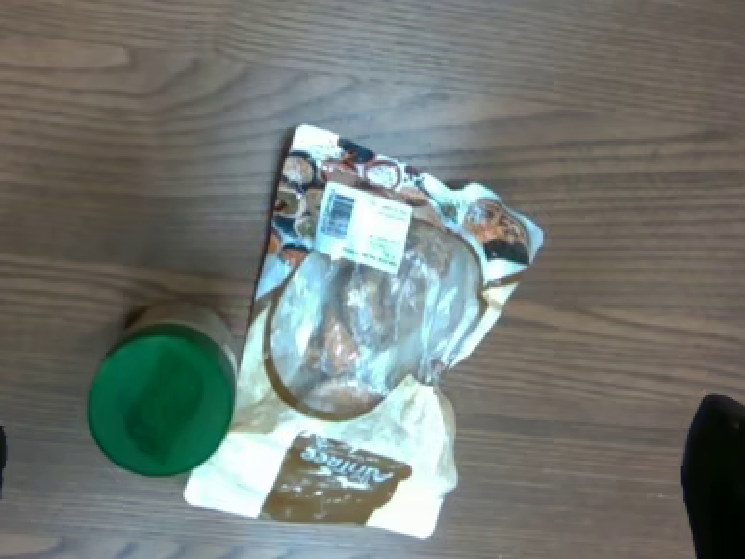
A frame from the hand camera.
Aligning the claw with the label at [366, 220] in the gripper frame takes 3.0 cm to the right and 8.1 cm down.
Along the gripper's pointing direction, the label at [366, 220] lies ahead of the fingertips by 23.2 cm.
